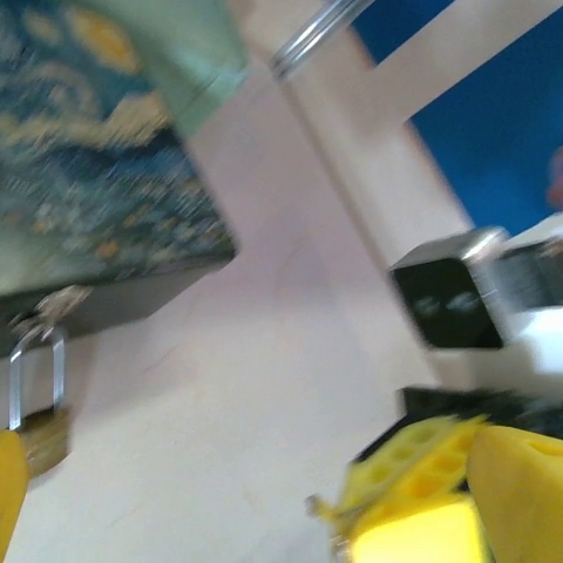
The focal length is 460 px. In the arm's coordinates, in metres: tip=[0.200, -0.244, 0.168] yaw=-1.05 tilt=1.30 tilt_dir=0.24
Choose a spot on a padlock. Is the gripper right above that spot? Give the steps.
Padlock: pixel (42, 411)
Spot straight below the gripper: left of the image
Offset right in the image ≈ 0.006 m
Offset up in the image ≈ 0.060 m
Image right, in the arm's axes = (cos(yaw), sin(yaw)) = (cos(-1.05), sin(-1.05)) = (0.498, -0.867)
Image up, in the arm's axes = (-sin(yaw), cos(yaw)) = (0.867, 0.498)
Move = offset right × image right + offset up × image up = 0.006 × (0.498, -0.867) + 0.060 × (0.867, 0.498) = (0.055, 0.025) m
Target = tip + move = (0.200, -0.244) + (0.055, 0.025) = (0.255, -0.219) m
Length of the move = √(0.055² + 0.025²) = 0.060 m
Lined up (within 0.02 m)? 0.060 ≥ 0.02, so no
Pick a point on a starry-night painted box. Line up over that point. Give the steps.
Starry-night painted box: pixel (5, 154)
Spot straight below the gripper: left of the image
Offset right in the image ≈ -0.062 m, after correcting for the viewing angle (in raw pixels, the point is right of the landing spot)
Offset up in the image ≈ 0.122 m
Image right, in the arm's axes = (cos(yaw), sin(yaw)) = (cos(-1.05), sin(-1.05)) = (0.498, -0.867)
Image up, in the arm's axes = (-sin(yaw), cos(yaw)) = (0.867, 0.498)
Move = offset right × image right + offset up × image up = -0.062 × (0.498, -0.867) + 0.122 × (0.867, 0.498) = (0.075, 0.115) m
Target = tip + move = (0.200, -0.244) + (0.075, 0.115) = (0.275, -0.129) m
Length of the move = √(0.075² + 0.115²) = 0.137 m
Lined up before moving (within 0.02 m)? 0.137 ≥ 0.02, so no
